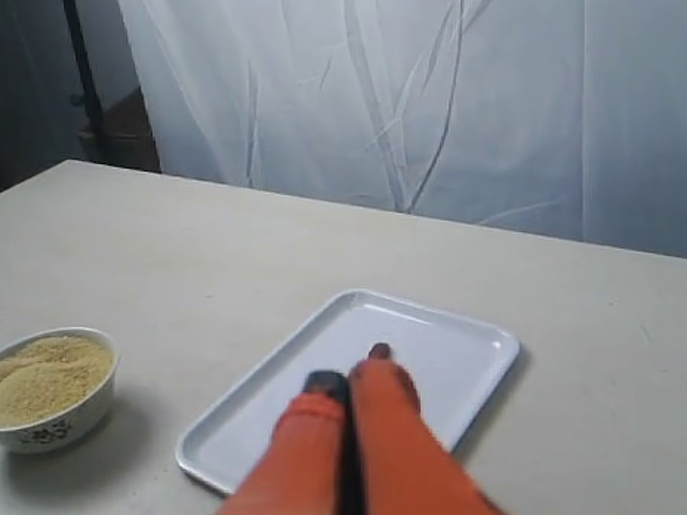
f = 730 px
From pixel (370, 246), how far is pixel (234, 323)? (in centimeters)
Close to 18.8 centimeters.
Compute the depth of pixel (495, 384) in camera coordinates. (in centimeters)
59.7 centimeters or so.
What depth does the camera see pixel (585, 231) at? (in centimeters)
Depth: 93.5 centimeters.
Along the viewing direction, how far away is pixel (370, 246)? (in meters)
0.826 meters, roughly.
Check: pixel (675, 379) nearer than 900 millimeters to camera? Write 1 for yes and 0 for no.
1
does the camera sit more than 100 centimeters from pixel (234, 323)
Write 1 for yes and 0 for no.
0
